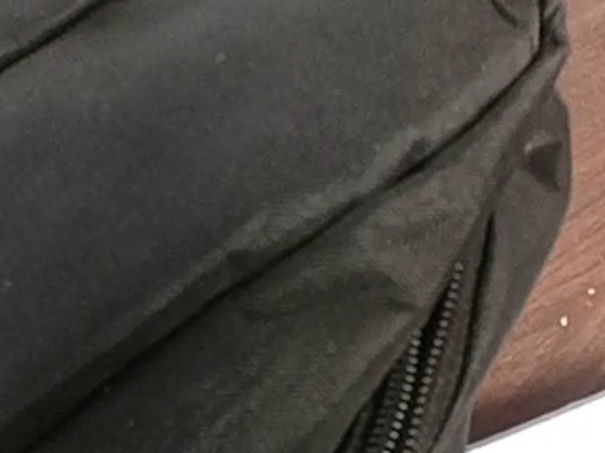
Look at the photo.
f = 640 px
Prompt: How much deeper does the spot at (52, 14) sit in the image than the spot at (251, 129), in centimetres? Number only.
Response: 3.6

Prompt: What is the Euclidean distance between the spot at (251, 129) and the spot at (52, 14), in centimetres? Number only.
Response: 9.1

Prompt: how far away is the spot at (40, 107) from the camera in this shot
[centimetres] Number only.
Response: 16.7

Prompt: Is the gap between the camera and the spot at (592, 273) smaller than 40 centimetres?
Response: yes

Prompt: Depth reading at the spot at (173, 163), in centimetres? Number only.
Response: 15.2

